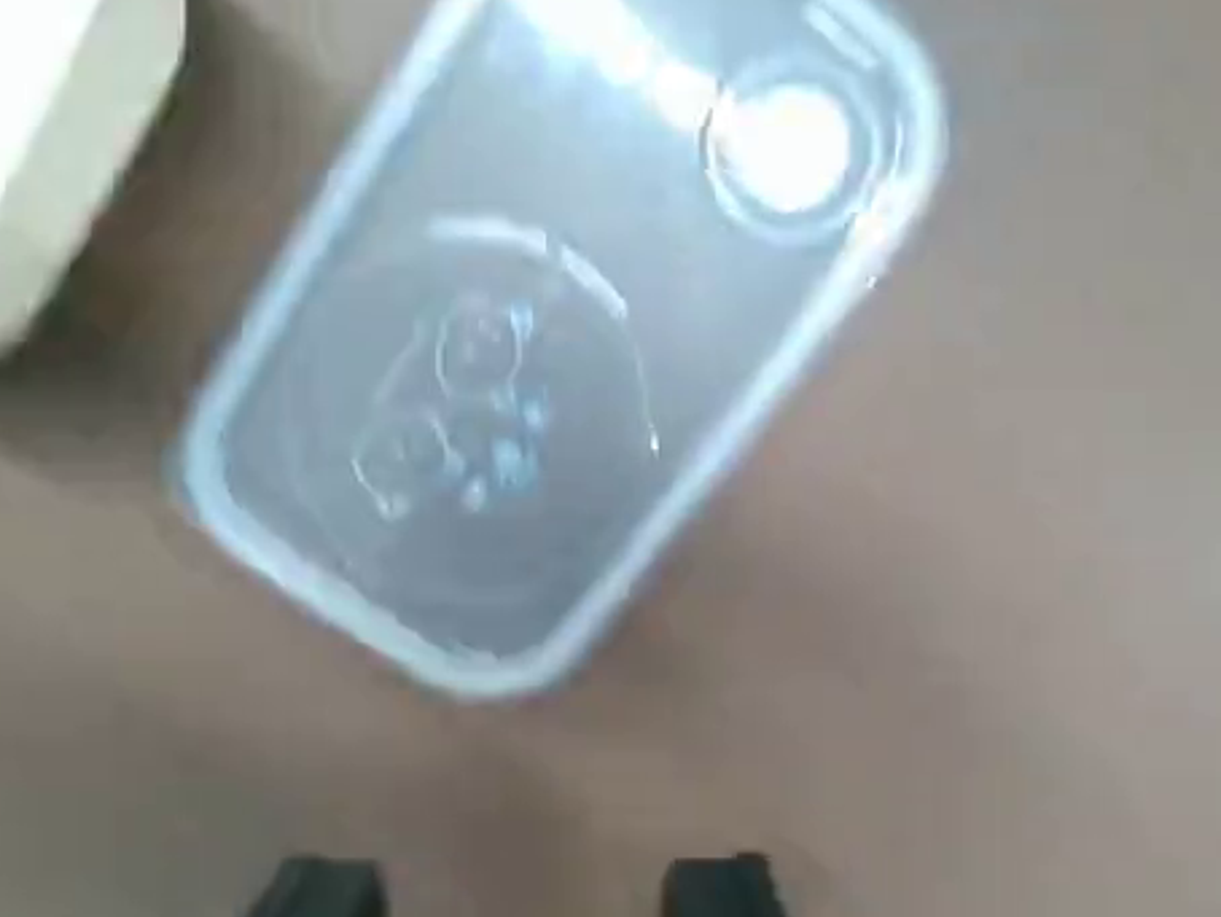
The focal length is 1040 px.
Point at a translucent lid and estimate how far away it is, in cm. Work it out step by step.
Position in the image: (649, 151)
Endpoints: (351, 145), (772, 409)
Size in the image = √((772 - 351)² + (409 - 145)²) = 497 px
Real size ≈ 11.7 cm
Distance from the camera = focal length · real size / size in the image = 1040 · 11.7 / 497 = 24.5 cm
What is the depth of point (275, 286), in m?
0.25
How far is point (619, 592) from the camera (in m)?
0.27
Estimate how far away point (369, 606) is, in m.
0.27
